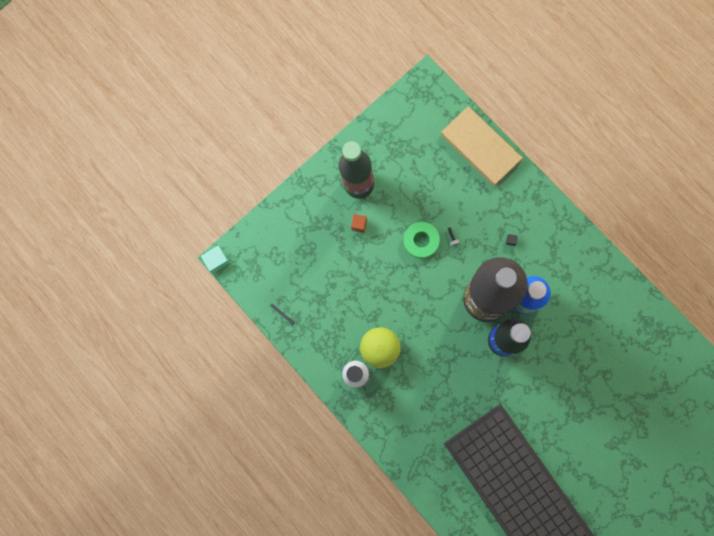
I'm checking: the bottle seen at column 535, row 296 further than 70 centimeters from the camera?
[A] Yes
[B] No
[A]
Determine whether the keyboard seen at column 513, row 479 is located at a distance greater than 110 centimeters from the camera.
[A] Yes
[B] No
[A]
I'd like the distance from the camera to the box seen at column 481, row 146.
[A] 454 centimeters
[B] 155 centimeters
[C] 90 centimeters
[D] 265 centimeters
[B]
